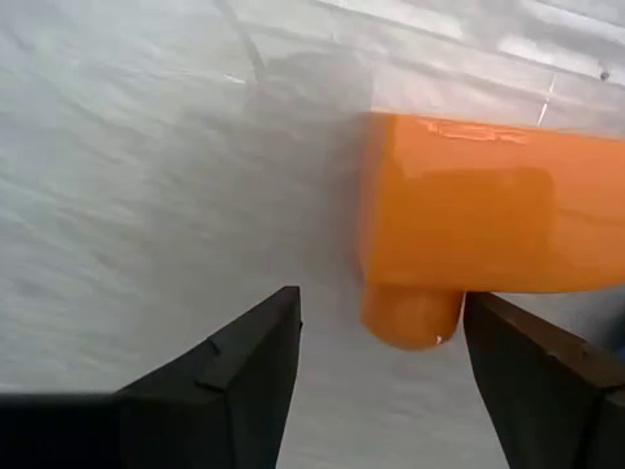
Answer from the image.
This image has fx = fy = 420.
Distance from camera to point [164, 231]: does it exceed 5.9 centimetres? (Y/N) Y.
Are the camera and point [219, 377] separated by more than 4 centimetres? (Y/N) Y.
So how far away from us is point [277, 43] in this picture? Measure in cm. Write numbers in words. Eleven centimetres.
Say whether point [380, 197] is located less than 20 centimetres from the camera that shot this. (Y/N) Y.
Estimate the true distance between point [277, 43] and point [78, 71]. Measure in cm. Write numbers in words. Five centimetres.
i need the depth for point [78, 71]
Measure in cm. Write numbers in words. Eleven centimetres.
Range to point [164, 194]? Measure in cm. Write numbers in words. Twelve centimetres.
